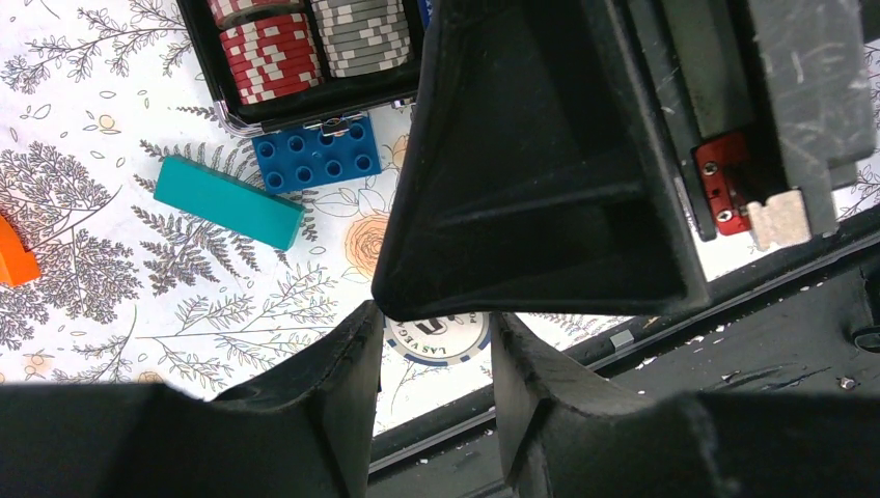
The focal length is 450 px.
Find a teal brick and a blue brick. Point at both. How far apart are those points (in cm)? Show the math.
Teal brick: at (205, 192), depth ≈ 23.6 cm
Blue brick: at (306, 160), depth ≈ 23.6 cm
Gap in the image plane ≈ 5.7 cm
Depth gap = 23.6 − 23.6 = 0.0 cm
Total distance = √(gap in the image plane² + depth gap²) = √(5.7² + 0.0²) = 5.7 cm
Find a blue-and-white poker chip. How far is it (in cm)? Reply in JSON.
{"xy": [441, 341], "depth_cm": 28.0}
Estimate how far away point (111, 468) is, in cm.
3.1
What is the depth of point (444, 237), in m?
0.10
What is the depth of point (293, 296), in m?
0.27
